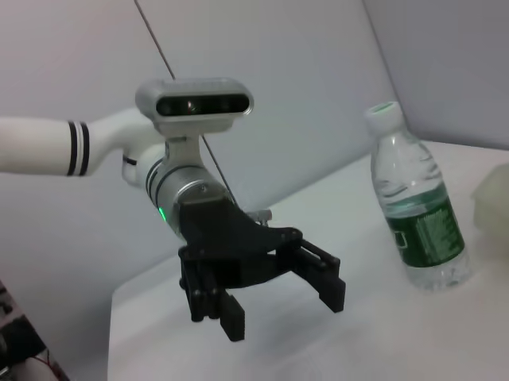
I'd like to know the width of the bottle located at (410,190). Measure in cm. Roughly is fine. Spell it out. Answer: six centimetres
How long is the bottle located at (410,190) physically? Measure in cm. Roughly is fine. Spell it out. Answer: eighteen centimetres
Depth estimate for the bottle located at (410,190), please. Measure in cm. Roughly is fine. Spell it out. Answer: forty-one centimetres
